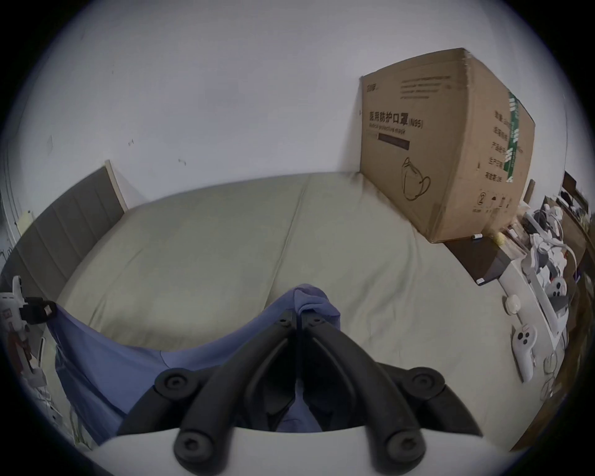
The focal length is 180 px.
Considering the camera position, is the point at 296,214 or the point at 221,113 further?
the point at 221,113

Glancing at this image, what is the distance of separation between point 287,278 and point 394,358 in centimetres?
23.3

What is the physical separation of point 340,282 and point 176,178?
0.981 meters

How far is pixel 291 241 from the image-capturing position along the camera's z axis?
418 mm

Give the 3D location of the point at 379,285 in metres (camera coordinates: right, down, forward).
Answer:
(0.153, 0.089, 0.297)

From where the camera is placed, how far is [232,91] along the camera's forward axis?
575mm

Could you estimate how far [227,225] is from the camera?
0.495m

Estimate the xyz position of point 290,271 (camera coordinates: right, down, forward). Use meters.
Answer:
(-0.013, 0.066, 0.342)

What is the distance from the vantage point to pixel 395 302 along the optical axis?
0.866ft

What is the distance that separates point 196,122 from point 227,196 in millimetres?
434

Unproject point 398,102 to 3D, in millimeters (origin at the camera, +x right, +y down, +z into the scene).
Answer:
(324, -434, 391)

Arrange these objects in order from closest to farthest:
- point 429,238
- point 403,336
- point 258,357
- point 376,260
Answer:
point 258,357
point 403,336
point 376,260
point 429,238

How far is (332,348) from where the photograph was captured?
0.218ft

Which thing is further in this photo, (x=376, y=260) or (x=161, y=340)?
(x=376, y=260)

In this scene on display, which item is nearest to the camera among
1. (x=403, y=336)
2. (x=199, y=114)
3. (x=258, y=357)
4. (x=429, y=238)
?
(x=258, y=357)

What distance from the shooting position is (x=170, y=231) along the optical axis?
50.7 cm

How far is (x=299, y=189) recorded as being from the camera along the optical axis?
2.181ft

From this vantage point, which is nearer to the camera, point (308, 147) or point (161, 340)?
point (161, 340)

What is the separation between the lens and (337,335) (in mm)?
76

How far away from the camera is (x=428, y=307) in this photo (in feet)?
0.798

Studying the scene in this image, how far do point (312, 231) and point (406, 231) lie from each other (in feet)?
0.850

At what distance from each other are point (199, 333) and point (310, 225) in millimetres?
360

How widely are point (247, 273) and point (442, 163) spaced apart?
0.512 meters
